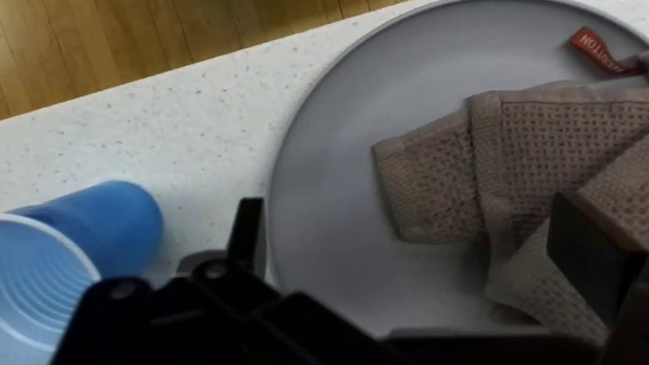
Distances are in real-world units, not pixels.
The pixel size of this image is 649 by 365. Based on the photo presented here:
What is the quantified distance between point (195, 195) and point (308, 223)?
0.076 meters

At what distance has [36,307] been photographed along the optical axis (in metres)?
0.292

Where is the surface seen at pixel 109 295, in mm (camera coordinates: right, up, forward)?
(-42, -22, 104)

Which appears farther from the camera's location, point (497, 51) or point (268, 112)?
point (268, 112)

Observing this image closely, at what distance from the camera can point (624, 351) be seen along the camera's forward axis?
8.2 centimetres

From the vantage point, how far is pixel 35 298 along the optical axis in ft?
0.967

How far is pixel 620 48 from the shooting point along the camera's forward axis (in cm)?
29.3

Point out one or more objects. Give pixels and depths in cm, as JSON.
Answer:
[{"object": "wooden floor", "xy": [20, 10], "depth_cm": 116.1}]

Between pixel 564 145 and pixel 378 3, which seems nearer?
pixel 564 145

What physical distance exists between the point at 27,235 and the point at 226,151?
121mm

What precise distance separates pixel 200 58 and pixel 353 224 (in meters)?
0.931

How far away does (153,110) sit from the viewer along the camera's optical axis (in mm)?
328

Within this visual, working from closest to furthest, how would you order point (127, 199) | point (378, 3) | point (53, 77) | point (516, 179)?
point (516, 179)
point (127, 199)
point (378, 3)
point (53, 77)

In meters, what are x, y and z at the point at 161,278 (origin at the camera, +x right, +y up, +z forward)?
(-0.110, -0.064, 0.357)

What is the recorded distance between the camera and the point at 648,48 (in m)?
0.289

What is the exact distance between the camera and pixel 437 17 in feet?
0.965

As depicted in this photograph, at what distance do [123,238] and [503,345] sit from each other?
0.228 meters

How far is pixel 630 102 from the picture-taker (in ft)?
0.885
